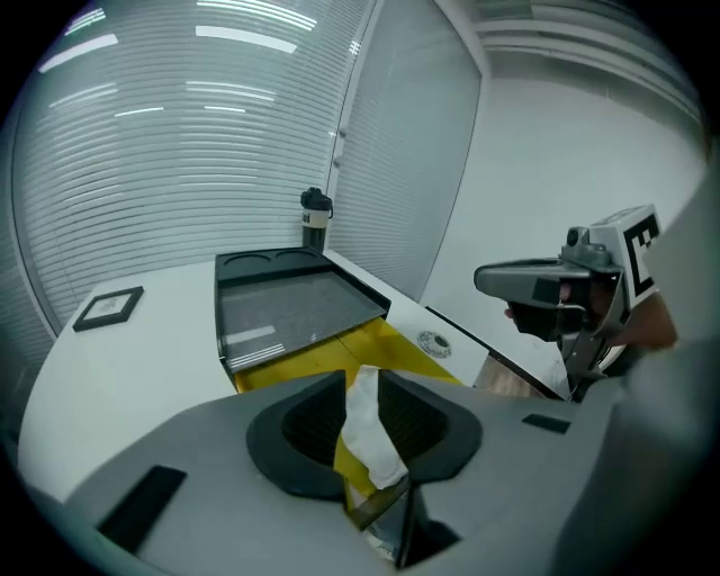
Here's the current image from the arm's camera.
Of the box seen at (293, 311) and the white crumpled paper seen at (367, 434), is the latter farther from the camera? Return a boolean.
False
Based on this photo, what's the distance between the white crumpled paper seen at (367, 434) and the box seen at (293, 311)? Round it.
Approx. 6 inches
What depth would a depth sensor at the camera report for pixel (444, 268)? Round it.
Approx. 51 inches
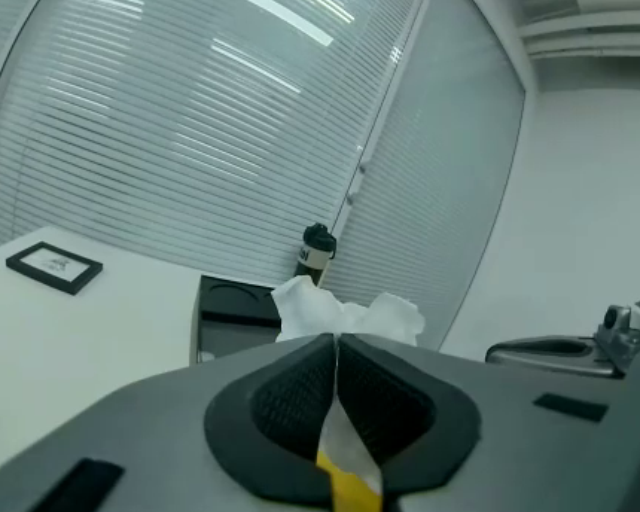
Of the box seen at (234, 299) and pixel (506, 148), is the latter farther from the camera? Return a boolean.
True
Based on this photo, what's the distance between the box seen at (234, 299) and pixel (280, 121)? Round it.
Approx. 17 inches
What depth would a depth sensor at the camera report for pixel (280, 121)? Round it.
Approx. 20 inches
